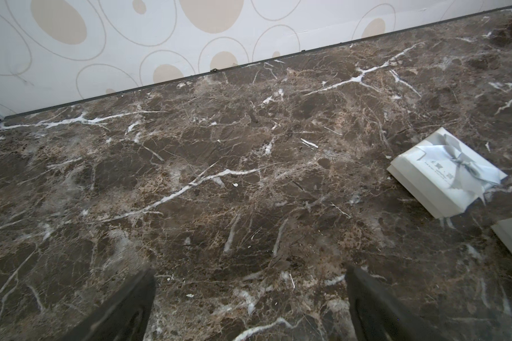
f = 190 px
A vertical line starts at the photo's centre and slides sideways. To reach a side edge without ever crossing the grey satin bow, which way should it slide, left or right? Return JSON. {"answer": "left"}
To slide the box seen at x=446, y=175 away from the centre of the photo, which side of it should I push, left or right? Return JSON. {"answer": "left"}
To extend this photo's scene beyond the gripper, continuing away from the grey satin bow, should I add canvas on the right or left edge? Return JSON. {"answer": "left"}
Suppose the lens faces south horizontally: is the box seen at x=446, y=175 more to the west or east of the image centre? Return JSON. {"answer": "west"}
